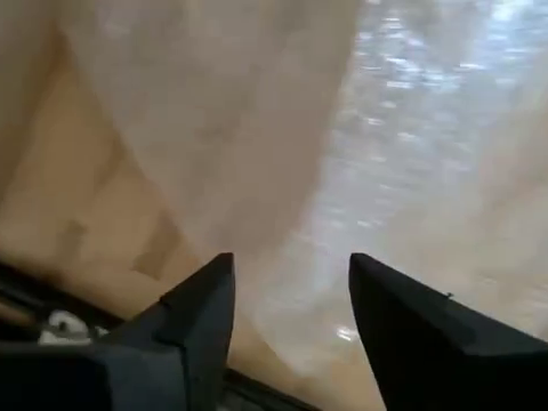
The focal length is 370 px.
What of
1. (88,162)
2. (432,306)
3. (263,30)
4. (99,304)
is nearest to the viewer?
(432,306)

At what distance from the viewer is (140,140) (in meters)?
0.256

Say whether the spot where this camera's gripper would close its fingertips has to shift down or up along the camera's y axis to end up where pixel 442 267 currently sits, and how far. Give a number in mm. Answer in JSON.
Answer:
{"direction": "down", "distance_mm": 31}

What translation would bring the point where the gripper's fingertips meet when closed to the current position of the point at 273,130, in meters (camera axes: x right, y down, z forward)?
(-0.007, -0.072, 0.148)

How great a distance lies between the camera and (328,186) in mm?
275

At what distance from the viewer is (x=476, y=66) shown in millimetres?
246

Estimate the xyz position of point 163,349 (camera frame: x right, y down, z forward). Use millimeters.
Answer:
(-17, 22, 55)

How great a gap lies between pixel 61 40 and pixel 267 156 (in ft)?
0.481

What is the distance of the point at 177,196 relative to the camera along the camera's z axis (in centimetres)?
27.4

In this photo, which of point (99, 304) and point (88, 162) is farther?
point (99, 304)

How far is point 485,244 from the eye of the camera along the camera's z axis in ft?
0.973

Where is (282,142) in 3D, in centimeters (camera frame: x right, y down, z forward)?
(0.6, -4.4, 26.1)

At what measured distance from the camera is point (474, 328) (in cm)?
6.5

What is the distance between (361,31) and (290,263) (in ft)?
0.570

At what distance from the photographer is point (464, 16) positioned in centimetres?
23.5

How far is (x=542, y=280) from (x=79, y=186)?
1.245 ft

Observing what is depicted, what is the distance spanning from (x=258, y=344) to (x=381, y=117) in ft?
0.713

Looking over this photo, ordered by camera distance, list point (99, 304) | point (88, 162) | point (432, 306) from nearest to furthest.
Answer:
1. point (432, 306)
2. point (88, 162)
3. point (99, 304)

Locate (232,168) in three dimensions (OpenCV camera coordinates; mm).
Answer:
(-30, -27, 266)

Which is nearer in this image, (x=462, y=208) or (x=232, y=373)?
(x=462, y=208)

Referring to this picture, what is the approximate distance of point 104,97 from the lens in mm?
246

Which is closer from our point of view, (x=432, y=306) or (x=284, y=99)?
(x=432, y=306)

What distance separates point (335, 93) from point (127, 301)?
9.28 inches

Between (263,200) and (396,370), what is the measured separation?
0.205 metres

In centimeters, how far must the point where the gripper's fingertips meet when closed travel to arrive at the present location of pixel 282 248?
18.3

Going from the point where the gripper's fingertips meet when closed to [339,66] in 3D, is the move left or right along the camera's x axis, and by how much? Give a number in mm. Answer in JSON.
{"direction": "right", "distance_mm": 36}

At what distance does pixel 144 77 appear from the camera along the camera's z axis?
0.779 ft
